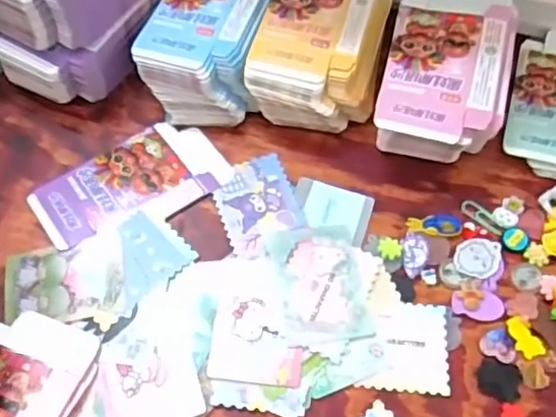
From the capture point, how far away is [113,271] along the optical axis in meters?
0.44

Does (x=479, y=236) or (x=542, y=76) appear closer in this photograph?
(x=479, y=236)

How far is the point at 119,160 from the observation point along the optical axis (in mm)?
490

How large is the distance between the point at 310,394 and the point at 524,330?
0.16 meters

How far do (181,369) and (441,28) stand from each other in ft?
1.08

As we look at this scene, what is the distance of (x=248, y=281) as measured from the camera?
43.9 centimetres

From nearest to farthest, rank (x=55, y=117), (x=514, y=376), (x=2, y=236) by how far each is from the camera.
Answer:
(x=514, y=376), (x=2, y=236), (x=55, y=117)

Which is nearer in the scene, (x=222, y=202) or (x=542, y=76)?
(x=222, y=202)

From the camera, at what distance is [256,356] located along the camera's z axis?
41.3 centimetres

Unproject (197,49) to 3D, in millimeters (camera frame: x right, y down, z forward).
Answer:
(-65, -129, 480)

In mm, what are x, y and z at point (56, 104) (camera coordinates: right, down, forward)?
(-196, -92, 522)

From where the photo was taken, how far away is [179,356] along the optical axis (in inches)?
16.17

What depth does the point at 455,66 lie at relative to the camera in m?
0.47

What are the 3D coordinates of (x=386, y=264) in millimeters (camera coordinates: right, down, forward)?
(81, 42, 449)

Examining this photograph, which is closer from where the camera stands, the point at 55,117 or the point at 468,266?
the point at 468,266

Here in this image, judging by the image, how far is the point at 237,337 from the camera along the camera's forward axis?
41.9 centimetres

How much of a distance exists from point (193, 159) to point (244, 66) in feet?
0.28

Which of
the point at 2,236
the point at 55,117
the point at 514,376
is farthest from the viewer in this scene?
the point at 55,117

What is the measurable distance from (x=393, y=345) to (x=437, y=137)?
0.16 metres

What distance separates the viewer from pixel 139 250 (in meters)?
0.45

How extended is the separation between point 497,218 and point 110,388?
31.6 centimetres

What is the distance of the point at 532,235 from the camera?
1.531ft

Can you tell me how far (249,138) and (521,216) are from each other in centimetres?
22.7
